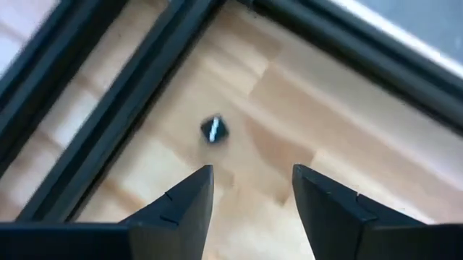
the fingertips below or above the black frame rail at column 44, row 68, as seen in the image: Below
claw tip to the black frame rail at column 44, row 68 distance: 13.3 cm
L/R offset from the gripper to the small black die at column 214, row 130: Left by 2.1 cm
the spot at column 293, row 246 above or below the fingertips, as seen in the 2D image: Below
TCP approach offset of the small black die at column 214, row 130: 2.9 cm
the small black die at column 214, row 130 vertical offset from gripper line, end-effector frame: Up by 1.1 cm
